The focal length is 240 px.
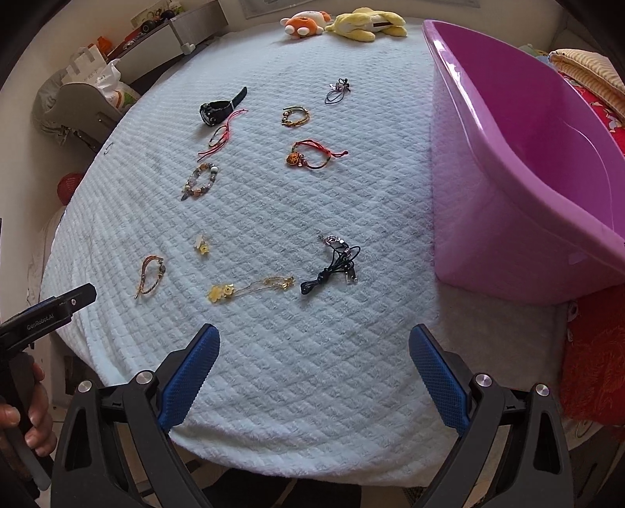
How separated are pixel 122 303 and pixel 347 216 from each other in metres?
0.362

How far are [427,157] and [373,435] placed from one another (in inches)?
13.82

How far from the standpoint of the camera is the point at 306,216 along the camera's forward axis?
285mm

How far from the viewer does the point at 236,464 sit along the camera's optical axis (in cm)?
18.5

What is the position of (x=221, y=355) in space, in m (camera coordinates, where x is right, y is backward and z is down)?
(-0.101, -0.236, 0.110)

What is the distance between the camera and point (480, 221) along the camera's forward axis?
11.4cm

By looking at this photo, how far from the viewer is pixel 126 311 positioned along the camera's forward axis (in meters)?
0.280

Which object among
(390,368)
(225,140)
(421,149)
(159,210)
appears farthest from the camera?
(225,140)

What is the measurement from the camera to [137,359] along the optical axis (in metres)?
0.247

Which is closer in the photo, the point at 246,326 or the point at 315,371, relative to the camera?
the point at 315,371

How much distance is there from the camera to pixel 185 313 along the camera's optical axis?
264 millimetres

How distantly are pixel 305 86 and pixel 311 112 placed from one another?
11.1cm

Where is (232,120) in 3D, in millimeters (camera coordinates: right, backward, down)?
(-158, -407, -266)

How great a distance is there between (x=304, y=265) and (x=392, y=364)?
0.140 meters

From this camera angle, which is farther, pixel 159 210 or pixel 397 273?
pixel 159 210

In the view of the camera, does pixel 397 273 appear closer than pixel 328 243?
Yes

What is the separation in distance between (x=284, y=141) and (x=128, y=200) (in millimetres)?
343

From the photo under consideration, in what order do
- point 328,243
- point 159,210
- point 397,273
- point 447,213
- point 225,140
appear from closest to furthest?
1. point 447,213
2. point 397,273
3. point 328,243
4. point 159,210
5. point 225,140

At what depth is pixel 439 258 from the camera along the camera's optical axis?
219 mm

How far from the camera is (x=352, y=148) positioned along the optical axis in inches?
12.68

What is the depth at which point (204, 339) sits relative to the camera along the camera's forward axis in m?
0.101

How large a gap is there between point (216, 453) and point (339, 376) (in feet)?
0.595

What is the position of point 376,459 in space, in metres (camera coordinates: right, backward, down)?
(0.063, -0.166, 0.199)
